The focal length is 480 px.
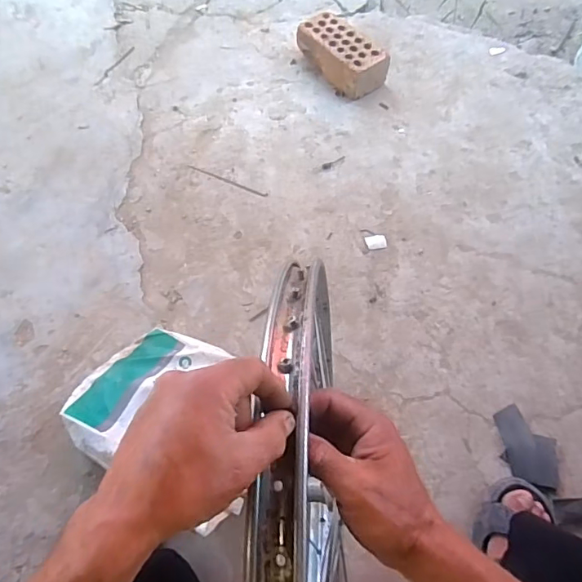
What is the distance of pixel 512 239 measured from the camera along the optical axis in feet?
3.19

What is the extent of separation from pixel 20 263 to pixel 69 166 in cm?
24.9

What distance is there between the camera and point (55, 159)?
105.1 cm

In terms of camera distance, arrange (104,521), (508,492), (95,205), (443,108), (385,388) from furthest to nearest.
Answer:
(443,108), (95,205), (385,388), (508,492), (104,521)

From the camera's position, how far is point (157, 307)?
91.2 centimetres

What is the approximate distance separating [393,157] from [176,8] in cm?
78.8

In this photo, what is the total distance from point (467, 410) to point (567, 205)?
49.7 cm

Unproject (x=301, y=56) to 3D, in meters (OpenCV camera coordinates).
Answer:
(0.027, -0.605, 1.203)

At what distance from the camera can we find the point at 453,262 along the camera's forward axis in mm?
951

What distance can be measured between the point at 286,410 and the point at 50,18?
4.571 feet

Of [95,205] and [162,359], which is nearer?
[162,359]

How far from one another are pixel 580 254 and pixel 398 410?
0.49m

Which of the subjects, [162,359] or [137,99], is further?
[137,99]

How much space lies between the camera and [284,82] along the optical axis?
1168mm

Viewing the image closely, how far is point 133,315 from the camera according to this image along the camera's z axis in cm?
90.4

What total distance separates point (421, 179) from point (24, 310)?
0.85 m

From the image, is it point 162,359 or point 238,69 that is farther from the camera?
point 238,69

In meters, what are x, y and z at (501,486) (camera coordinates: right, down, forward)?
(0.321, 0.297, 0.773)

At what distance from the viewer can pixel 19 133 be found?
108.1 cm

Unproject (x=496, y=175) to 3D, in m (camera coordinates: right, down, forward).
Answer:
(0.442, -0.251, 1.039)

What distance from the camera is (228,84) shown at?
1.17m

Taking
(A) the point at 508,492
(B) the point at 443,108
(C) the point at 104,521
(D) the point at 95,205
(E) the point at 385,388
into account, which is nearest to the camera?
(C) the point at 104,521

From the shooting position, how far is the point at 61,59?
1.18 meters
